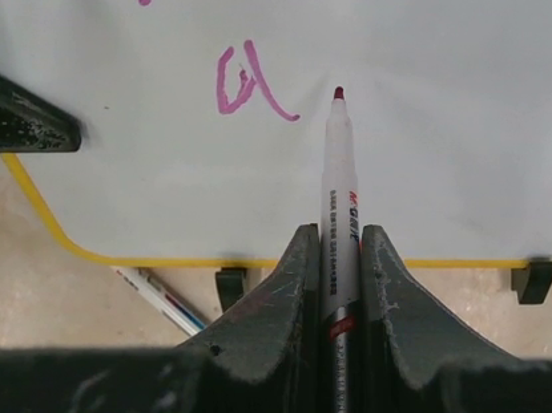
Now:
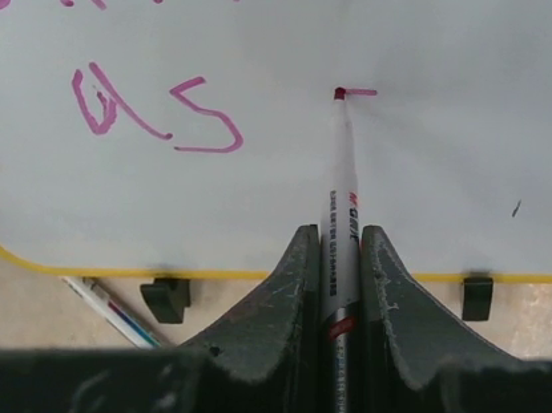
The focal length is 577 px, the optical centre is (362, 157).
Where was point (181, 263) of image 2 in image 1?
[252, 252]
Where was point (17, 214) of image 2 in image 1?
[102, 198]
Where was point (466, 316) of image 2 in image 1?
[523, 300]
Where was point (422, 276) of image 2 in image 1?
[486, 264]
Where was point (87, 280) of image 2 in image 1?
[142, 272]
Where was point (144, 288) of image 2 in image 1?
[219, 276]
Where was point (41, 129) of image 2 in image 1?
[167, 107]
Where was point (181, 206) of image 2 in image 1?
[280, 190]
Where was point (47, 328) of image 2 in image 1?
[92, 324]
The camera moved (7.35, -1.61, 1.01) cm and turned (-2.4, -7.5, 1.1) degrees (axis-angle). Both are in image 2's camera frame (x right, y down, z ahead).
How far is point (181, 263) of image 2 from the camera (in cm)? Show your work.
Same point in image 1: (252, 252)
Lens distortion: small
Without the rotation = (252, 252) rotated by (2.4, 7.5, -1.1) degrees = (331, 227)
Shift in x = 331 - 181 = 150 px
Pixels from centre = 331 - 362 = -31 px
Depth = (focal length · move right - pixels from centre · move ahead) / shift = (577 · 7.35 - (-31) · 1.01) / 150 = (4240.95 - (-31.31)) / 150 = 4272.26 / 150 = 28.5 cm
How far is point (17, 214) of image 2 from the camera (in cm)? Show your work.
Same point in image 1: (102, 198)
Lens distortion: small
Without the rotation = (102, 198) rotated by (2.4, 7.5, -1.1) degrees = (189, 176)
Shift in x = 189 - 17 = 172 px
Pixels from centre = 189 - 362 = -173 px
Depth = (focal length · move right - pixels from centre · move ahead) / shift = (577 · 7.35 - (-173) · 1.01) / 172 = (4240.95 - (-174.73)) / 172 = 4415.68 / 172 = 25.7 cm
